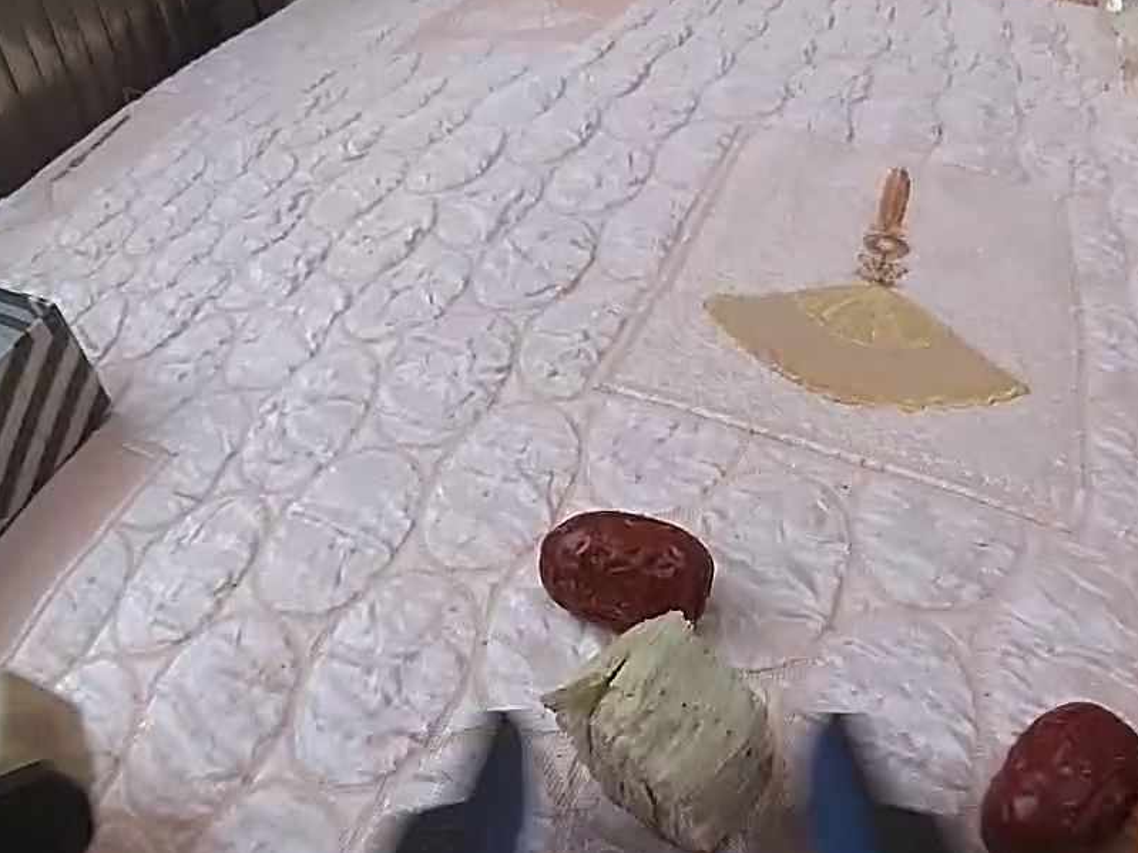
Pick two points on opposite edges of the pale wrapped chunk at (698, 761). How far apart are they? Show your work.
Real span ≈ 3.2 cm
Endpoints: (602, 650), (753, 825)
Apparent span = √((753 − 602)² + (825 − 650)²) = 231 px
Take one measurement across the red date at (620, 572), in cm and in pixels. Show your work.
Real span ≈ 3.0 cm
Endpoints: (539, 572), (714, 572)
Apparent span = 714 − 539 = 175 px
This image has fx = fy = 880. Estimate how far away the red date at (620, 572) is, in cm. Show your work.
Depth = focal length × real span / apparent span = 880 × 3.0 / 175 = 15.1 cm
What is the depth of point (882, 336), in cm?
19.4
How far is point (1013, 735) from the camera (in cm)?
13.0
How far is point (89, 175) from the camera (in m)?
0.331
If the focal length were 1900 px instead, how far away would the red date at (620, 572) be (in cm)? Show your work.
Depth = focal length × real span / apparent span = 1900 × 3.0 / 175 = 32.6 cm
